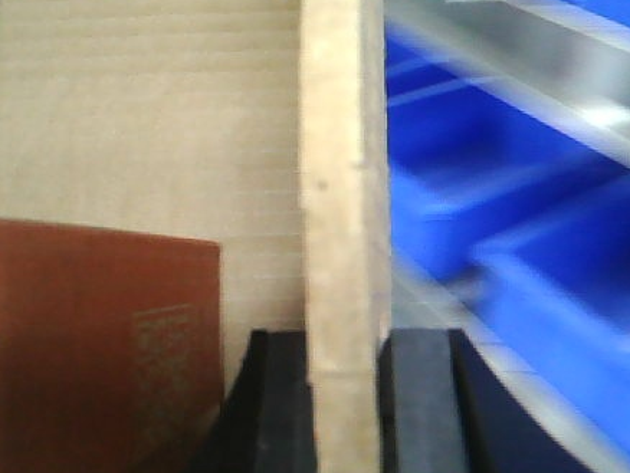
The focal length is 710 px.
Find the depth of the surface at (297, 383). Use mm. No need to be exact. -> Approximately 98 mm
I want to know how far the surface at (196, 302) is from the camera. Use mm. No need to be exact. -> Approximately 246 mm
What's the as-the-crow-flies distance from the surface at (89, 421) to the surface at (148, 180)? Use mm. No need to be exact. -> Approximately 131 mm
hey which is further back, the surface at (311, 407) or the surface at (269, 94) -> The surface at (269, 94)
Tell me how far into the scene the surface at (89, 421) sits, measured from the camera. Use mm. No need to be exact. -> Approximately 174 mm
